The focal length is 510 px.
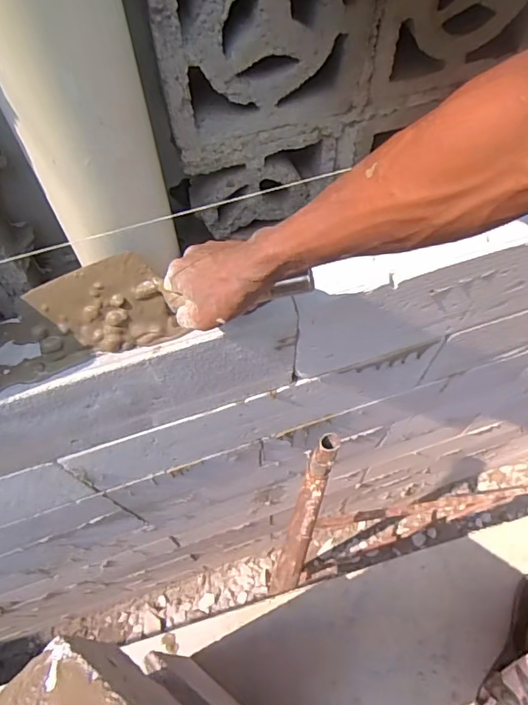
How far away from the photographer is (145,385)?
0.59m

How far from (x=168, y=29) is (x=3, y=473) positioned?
550mm

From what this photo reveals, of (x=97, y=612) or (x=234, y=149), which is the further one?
(x=97, y=612)

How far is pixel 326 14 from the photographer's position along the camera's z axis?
0.44m

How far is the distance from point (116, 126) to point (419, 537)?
1879mm

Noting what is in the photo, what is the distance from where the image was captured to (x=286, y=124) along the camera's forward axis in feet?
1.73

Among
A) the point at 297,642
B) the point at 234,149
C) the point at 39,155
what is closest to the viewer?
the point at 39,155

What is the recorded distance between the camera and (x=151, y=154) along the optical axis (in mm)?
448

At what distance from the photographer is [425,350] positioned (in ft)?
2.46

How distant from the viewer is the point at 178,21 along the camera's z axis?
416 millimetres

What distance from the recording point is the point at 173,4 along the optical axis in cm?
40.5

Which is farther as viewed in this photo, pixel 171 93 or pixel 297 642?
pixel 297 642

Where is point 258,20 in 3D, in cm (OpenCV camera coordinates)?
(-0.5, -27.8, 43.0)

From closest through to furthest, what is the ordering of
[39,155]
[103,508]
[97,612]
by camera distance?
[39,155], [103,508], [97,612]

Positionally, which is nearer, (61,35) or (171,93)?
(61,35)

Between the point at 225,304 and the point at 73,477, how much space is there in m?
0.47

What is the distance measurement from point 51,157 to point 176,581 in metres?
1.91

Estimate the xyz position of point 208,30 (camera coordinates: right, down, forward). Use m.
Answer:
(-0.046, -0.268, 0.428)

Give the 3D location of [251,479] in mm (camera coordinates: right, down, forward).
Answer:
(-28, 275, 1108)

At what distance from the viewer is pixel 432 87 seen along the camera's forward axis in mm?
544

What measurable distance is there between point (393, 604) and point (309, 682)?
15.1 centimetres

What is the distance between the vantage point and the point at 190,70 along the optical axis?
453 mm

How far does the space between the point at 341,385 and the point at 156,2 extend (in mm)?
528
